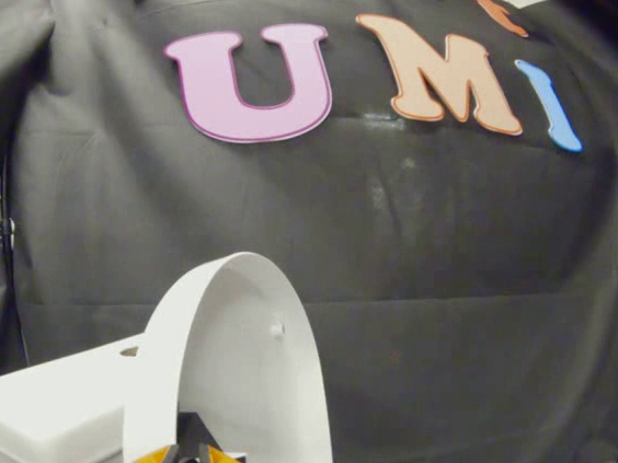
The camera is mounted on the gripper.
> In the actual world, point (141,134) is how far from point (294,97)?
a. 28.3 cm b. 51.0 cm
a
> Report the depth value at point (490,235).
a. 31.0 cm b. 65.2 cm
b
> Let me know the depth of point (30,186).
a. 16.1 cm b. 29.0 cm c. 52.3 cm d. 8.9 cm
c
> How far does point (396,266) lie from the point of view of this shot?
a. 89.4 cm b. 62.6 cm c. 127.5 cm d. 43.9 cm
b
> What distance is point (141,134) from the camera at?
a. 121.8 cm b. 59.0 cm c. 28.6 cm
b
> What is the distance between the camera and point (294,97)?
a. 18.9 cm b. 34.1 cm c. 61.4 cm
c
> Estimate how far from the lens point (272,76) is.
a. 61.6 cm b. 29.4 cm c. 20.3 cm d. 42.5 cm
a
